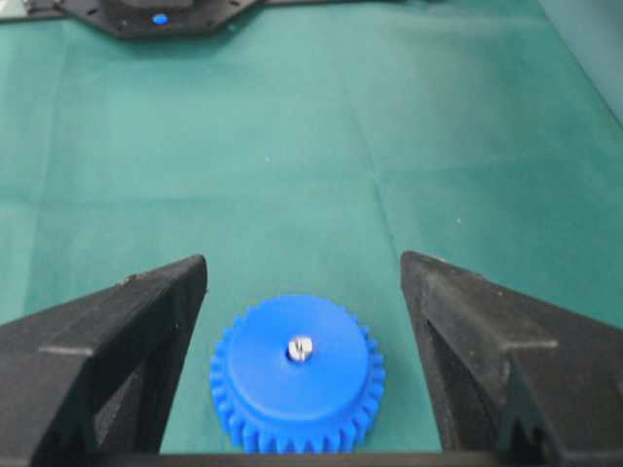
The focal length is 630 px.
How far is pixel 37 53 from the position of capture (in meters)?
0.569

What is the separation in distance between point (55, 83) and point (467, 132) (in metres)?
0.349

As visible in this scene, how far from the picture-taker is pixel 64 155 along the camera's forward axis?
48.3 centimetres

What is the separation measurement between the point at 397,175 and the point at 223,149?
0.135 metres

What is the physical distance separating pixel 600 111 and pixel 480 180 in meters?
0.137

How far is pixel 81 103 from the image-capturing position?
0.524 m

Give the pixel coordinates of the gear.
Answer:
[297,374]

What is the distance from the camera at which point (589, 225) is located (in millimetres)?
439

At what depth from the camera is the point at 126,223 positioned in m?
0.440

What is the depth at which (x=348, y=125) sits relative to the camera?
0.512 metres

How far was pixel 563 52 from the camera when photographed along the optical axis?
572 millimetres

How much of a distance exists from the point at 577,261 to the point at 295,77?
0.915 ft

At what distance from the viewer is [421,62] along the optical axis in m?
0.566

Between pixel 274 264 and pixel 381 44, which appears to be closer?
pixel 274 264

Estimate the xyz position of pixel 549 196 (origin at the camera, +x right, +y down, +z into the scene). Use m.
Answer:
(0.176, -0.034, 0.459)

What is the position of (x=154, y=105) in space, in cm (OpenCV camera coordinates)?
(-12.7, -11.3, 52.3)

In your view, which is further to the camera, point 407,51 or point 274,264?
point 407,51
